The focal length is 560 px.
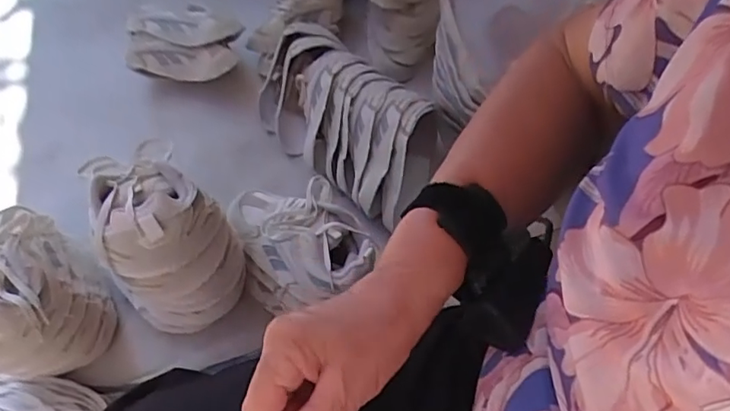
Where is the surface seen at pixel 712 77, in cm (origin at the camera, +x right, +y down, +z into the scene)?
(12.8, -4.7, 20.8)

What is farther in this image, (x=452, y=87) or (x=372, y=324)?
(x=452, y=87)

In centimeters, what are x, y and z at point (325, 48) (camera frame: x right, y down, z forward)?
(-7.7, -30.2, 108.2)

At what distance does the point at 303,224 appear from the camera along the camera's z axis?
72.9 centimetres

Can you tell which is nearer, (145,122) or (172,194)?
(172,194)

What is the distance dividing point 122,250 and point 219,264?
11.6 centimetres

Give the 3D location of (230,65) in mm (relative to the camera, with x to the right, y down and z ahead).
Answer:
(-254, -264, 1065)

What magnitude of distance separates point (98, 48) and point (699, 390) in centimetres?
117.8

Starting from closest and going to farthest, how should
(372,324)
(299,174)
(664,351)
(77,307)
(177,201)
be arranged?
(664,351) < (372,324) < (177,201) < (77,307) < (299,174)

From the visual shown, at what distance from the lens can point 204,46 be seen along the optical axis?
104.9 centimetres

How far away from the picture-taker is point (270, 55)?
116.4 centimetres

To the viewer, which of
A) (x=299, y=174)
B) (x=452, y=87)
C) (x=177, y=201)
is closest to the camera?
(x=177, y=201)

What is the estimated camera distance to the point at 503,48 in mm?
794

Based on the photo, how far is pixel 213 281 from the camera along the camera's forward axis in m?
0.68

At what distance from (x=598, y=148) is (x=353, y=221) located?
1.383 ft

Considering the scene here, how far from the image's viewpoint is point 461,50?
2.972 ft

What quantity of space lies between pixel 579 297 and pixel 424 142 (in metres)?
0.73

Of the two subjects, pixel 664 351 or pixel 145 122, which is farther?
pixel 145 122

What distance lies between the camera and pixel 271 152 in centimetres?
105.3

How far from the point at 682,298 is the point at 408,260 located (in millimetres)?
134

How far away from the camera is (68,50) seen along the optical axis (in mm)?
1145

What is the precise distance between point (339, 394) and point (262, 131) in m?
0.84

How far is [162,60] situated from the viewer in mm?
1095
